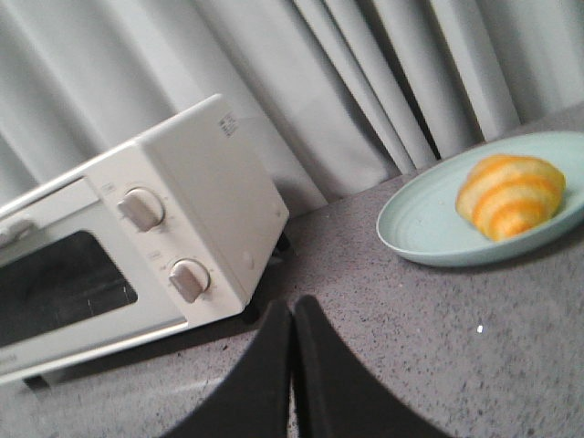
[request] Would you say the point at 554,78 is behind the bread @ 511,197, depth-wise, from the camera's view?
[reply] yes
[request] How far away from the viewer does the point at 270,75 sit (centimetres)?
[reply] 59.4 cm
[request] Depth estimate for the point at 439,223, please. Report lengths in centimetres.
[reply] 43.3 cm
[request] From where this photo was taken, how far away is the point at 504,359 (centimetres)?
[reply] 26.0 cm
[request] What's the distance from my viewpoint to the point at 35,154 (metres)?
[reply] 0.666 m
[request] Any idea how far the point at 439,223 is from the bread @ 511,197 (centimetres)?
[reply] 10.1 cm
